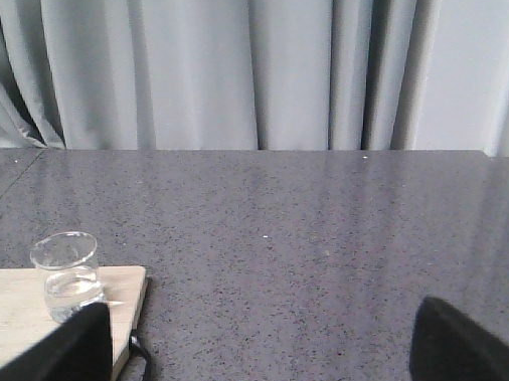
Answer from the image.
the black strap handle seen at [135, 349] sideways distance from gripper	Left: 2.5 centimeters
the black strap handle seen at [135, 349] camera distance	8.9 centimeters
